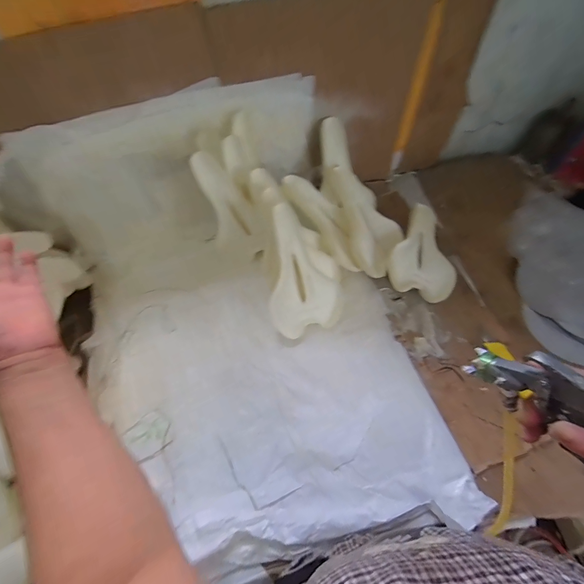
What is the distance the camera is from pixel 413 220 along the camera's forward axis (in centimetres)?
74.2

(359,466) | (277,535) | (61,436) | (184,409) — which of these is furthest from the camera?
(184,409)

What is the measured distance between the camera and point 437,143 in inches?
32.44

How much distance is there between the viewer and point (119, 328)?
0.70m

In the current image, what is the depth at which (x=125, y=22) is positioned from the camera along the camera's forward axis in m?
0.49

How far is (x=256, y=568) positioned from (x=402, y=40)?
966mm

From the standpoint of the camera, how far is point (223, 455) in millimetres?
566

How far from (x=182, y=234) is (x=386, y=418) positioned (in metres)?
0.66

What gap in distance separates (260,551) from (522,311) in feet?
2.31

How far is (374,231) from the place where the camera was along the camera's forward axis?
0.70 m

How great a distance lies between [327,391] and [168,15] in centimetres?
72.2

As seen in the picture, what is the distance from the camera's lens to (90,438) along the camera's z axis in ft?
0.90

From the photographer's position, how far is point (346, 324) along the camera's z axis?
0.65 metres

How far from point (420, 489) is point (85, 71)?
0.92m

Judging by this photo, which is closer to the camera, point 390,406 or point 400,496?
point 400,496

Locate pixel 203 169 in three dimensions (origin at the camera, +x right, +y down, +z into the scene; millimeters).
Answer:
(-176, -243, 596)

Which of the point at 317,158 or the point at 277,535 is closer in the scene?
the point at 277,535

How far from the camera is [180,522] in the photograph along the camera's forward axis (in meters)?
0.50

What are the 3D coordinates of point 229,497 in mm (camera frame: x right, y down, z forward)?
(-109, 358, 525)

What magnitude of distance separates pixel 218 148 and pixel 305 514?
26.95 inches

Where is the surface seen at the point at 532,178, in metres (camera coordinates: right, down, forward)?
(0.694, -0.329, 0.868)

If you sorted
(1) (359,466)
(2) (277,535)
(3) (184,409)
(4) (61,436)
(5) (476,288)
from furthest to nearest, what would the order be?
(5) (476,288), (3) (184,409), (1) (359,466), (2) (277,535), (4) (61,436)
